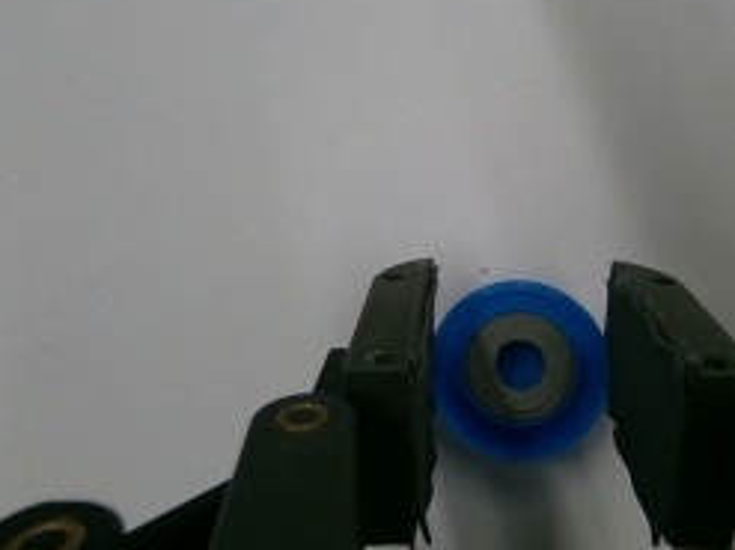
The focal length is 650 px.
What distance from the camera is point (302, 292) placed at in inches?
4.83

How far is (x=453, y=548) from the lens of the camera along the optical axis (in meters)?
0.105

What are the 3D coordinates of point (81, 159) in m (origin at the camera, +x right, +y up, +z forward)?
(-0.056, 0.023, 0.137)

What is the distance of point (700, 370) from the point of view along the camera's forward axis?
6.4cm

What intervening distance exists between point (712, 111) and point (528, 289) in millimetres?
73

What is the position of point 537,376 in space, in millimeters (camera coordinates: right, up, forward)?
(23, -13, 84)

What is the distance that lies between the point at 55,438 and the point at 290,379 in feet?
0.134

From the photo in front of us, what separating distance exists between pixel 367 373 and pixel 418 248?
54 millimetres

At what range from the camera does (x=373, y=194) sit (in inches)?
5.01

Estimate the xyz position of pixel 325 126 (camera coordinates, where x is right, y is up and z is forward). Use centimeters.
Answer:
(-0.8, 3.0, 13.3)

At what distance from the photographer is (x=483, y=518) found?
0.349 ft

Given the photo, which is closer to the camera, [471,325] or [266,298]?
[471,325]

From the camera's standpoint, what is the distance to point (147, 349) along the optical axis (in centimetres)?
12.3

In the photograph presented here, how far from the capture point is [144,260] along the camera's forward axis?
0.128 metres

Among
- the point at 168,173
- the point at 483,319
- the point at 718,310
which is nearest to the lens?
the point at 483,319

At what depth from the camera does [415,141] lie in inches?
5.12

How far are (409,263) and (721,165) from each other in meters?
0.066

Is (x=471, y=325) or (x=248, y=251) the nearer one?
(x=471, y=325)

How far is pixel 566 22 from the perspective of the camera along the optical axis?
0.135 meters

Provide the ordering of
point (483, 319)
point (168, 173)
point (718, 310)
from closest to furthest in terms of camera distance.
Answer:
point (483, 319)
point (718, 310)
point (168, 173)

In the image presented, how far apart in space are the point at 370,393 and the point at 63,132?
0.329 feet

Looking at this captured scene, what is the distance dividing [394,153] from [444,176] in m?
0.011

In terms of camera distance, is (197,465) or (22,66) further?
(22,66)
